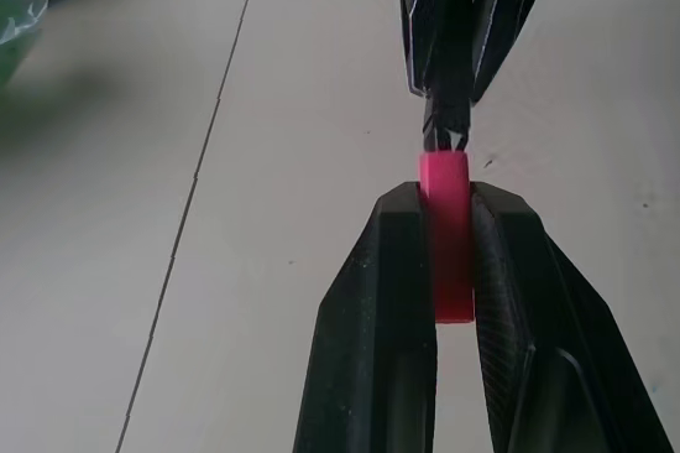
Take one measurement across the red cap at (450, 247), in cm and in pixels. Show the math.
Real size ≈ 3.3 cm
Endpoints: (441, 151), (457, 321)
Apparent size = √((457 − 441)² + (321 − 151)²) = 171 px
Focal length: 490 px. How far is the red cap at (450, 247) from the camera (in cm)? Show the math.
Depth = focal length × real size ÷ apparent size = 490 × 3.3 ÷ 171 = 9.5 cm
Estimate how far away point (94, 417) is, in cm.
18.4
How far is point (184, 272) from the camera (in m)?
0.22
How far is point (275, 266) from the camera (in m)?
0.21
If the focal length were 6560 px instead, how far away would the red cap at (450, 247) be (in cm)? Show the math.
Depth = focal length × real size ÷ apparent size = 6560 × 3.3 ÷ 171 = 126.6 cm
